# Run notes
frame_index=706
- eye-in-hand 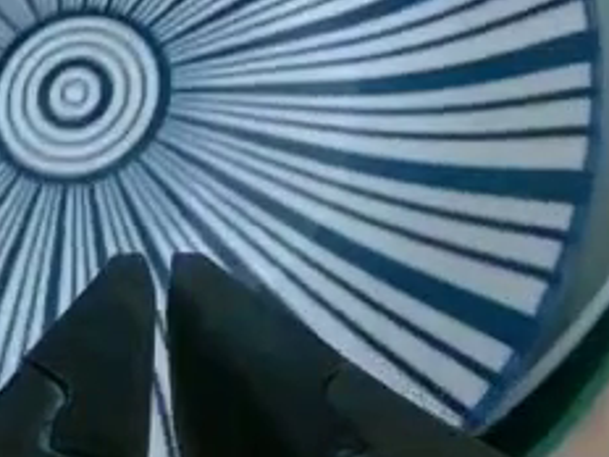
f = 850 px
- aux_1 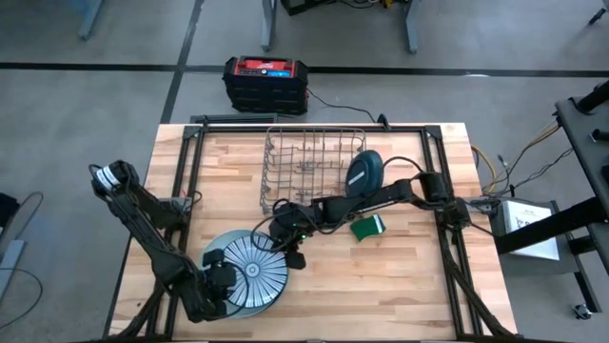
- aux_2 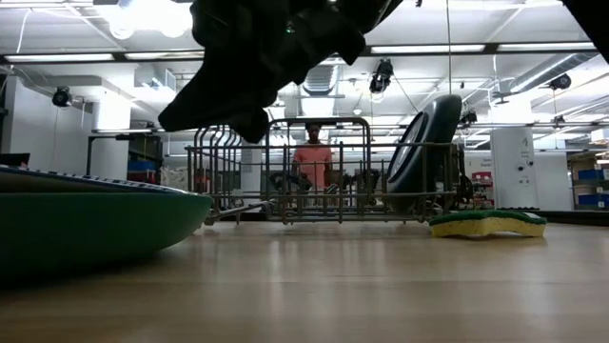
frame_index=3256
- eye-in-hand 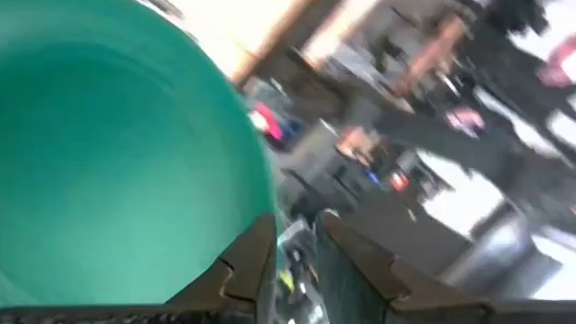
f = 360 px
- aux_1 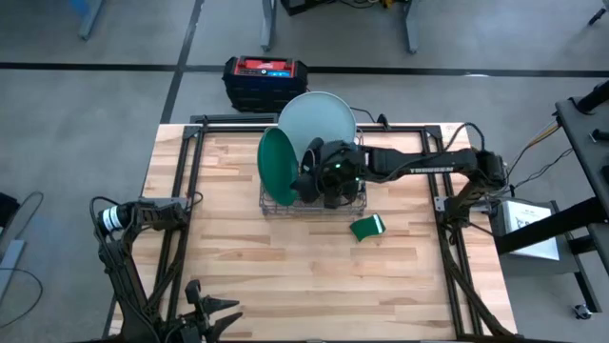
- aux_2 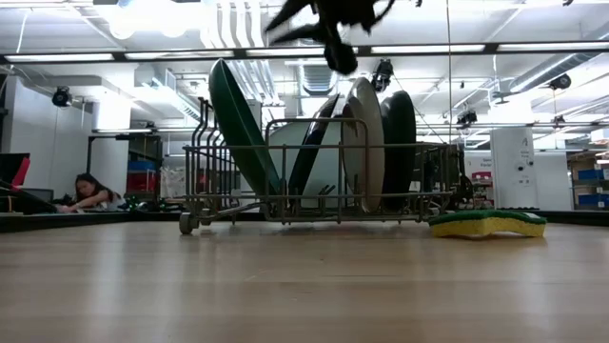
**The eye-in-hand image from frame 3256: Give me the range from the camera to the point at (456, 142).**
Approximately 43.3 centimeters

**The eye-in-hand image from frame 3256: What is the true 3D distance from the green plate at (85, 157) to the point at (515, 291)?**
Approximately 404.2 centimeters

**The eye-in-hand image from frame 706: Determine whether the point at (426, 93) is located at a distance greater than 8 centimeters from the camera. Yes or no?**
Yes

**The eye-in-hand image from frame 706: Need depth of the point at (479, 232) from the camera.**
Approximately 16.5 centimeters

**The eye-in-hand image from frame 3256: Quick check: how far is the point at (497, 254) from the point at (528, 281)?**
Approximately 32.4 centimeters

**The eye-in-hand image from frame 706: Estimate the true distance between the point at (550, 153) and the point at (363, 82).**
Approximately 3.8 centimeters

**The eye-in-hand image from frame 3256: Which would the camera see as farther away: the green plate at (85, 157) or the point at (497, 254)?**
The point at (497, 254)

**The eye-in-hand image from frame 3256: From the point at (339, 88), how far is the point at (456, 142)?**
Approximately 15.8 centimeters

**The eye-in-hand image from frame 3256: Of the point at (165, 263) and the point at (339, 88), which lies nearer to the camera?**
The point at (165, 263)

